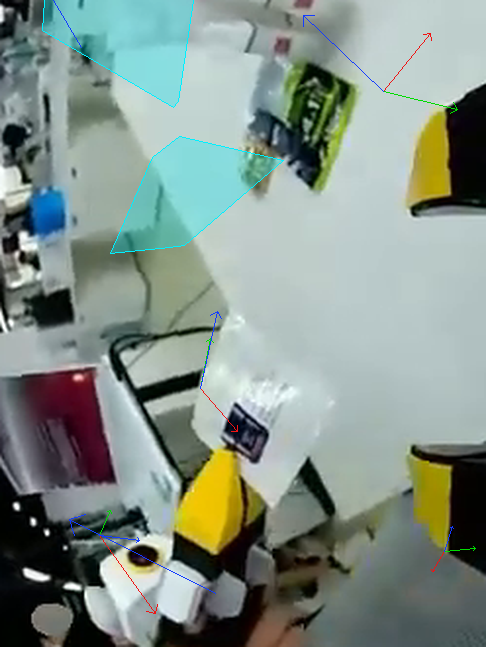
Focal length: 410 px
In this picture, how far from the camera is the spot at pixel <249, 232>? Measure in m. 0.52 meters
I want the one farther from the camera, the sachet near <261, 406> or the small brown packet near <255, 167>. The small brown packet
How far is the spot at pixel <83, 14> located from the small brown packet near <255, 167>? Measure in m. 2.05 meters
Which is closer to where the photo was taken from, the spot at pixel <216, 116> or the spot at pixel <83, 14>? The spot at pixel <216, 116>
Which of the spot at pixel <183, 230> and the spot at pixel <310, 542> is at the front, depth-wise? The spot at pixel <310, 542>
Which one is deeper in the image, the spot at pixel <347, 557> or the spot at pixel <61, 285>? The spot at pixel <61, 285>
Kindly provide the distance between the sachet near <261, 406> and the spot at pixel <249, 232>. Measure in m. 0.38 meters
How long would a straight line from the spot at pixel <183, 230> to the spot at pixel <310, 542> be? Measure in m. 2.13 meters
